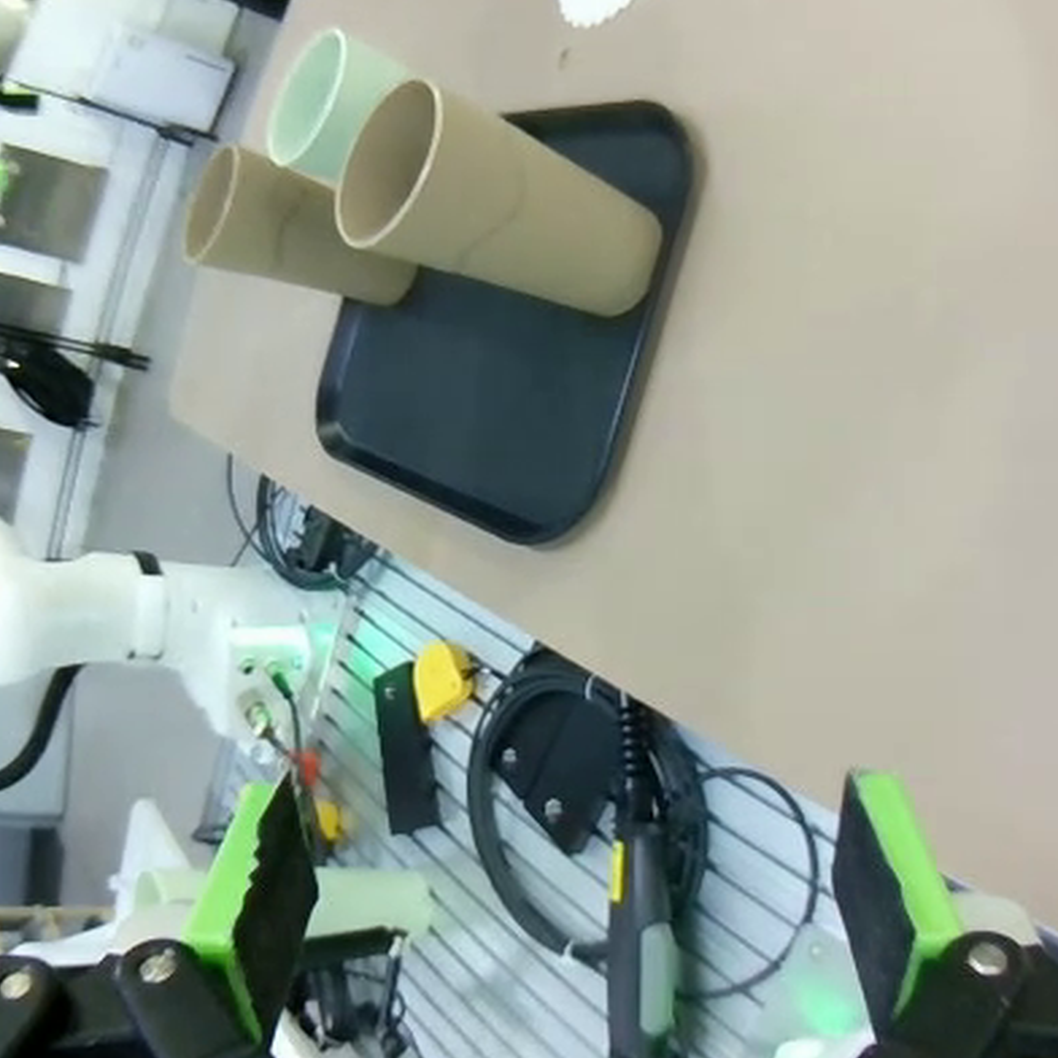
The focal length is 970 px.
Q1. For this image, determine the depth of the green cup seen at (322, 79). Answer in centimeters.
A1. Depth: 53.4 cm.

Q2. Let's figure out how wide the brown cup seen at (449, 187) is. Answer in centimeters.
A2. 7.4 cm wide.

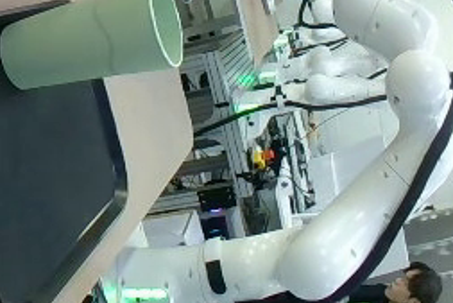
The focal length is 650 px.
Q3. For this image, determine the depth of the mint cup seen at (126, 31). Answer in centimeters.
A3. Depth: 54.8 cm.

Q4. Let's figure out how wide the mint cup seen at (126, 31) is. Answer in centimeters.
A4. 6.8 cm wide.

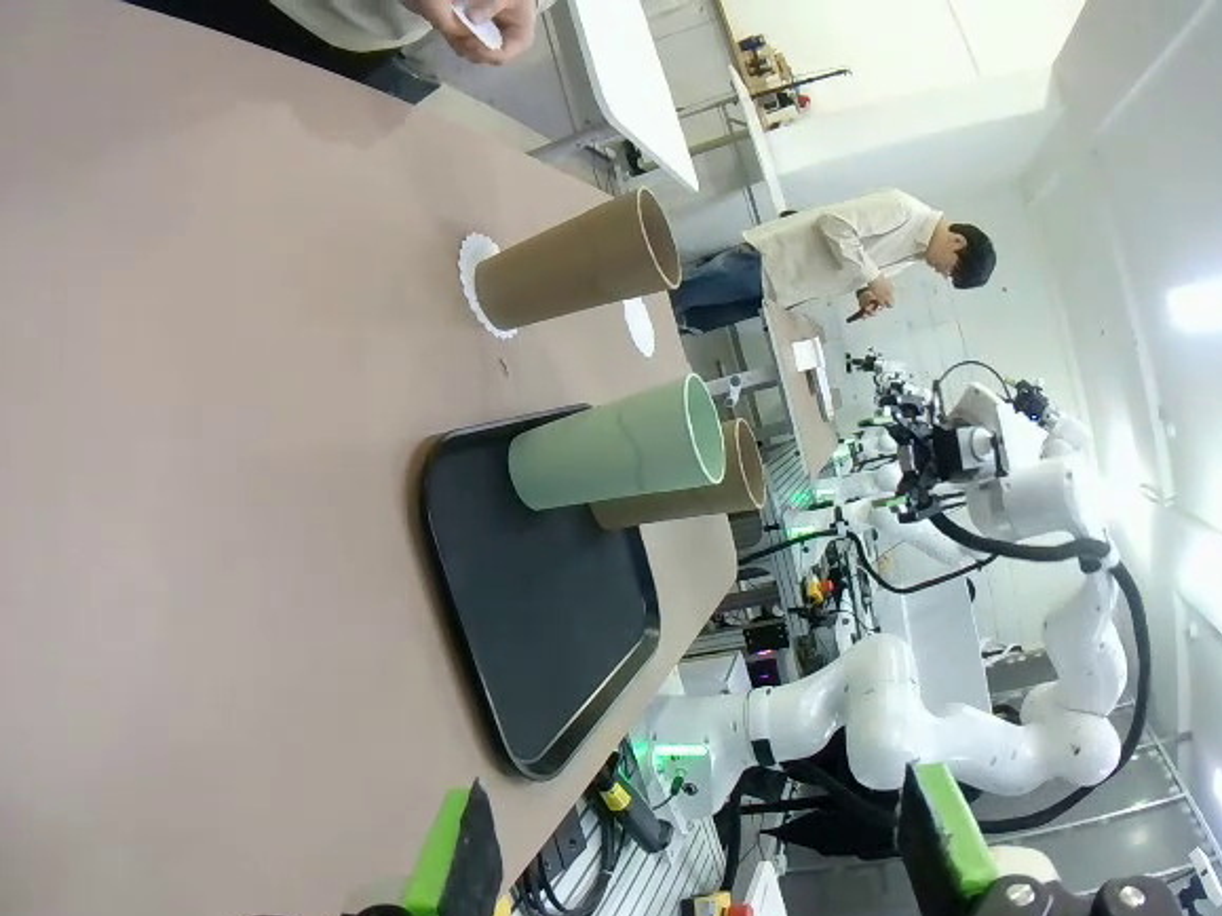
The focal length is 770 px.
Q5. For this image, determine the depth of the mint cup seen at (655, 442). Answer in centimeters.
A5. Depth: 54.9 cm.

